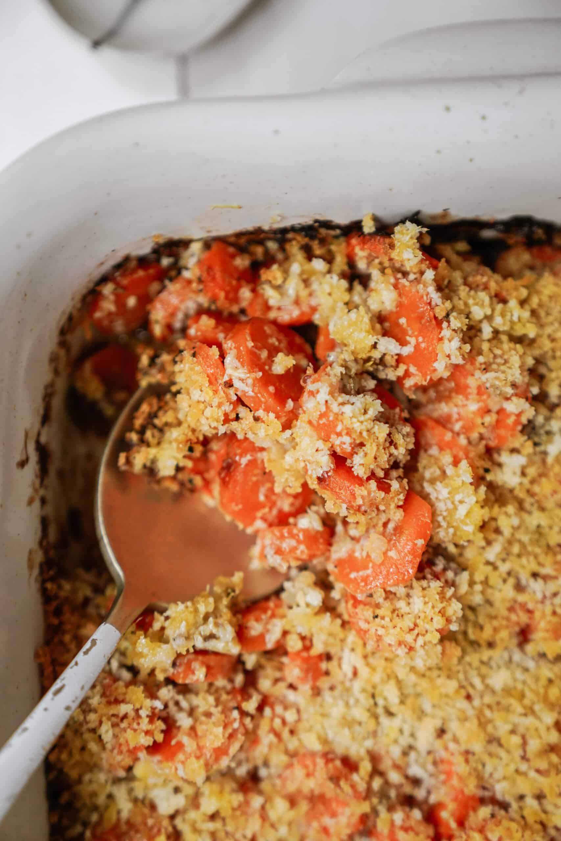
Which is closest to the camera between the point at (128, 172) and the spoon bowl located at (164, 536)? the point at (128, 172)
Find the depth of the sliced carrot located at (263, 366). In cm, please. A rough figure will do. around 20 cm
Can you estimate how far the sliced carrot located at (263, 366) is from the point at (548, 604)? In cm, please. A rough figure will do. around 10 cm
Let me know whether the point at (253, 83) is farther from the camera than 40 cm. no
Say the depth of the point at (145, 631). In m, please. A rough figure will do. around 0.21 m
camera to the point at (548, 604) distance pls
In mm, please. around 215 mm
